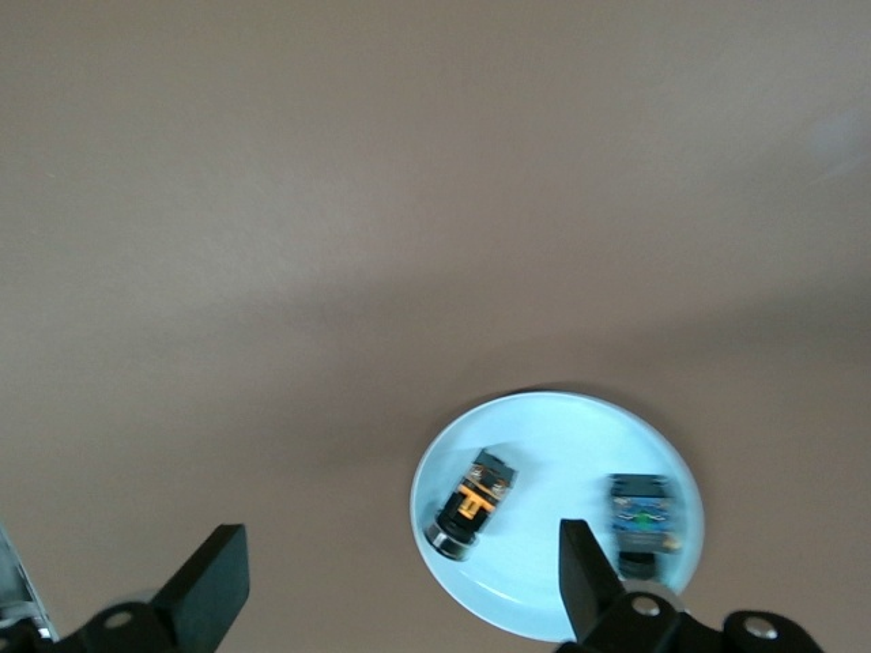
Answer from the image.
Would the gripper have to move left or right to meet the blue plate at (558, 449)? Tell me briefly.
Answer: Looks like right.
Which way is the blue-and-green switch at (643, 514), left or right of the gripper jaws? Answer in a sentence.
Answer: It's right for the blue-and-green switch at (643, 514).
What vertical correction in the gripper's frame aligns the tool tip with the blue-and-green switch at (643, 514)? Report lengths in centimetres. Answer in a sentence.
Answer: For the arm to point straight at the blue-and-green switch at (643, 514), its up/down shift in the gripper frame is 6.2 centimeters down.
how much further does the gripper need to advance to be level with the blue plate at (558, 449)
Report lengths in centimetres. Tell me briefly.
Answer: About 18.0 centimeters, forward only.
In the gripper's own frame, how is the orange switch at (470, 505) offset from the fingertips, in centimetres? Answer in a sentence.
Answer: In the gripper frame, the offset from the fingertips to the orange switch at (470, 505) is 2.9 centimeters to the right, 5.9 centimeters down and 15.8 centimeters forward.
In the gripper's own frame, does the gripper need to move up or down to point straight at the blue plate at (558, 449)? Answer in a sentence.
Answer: In the gripper's frame, the vertical direction toward the blue plate at (558, 449) is down.
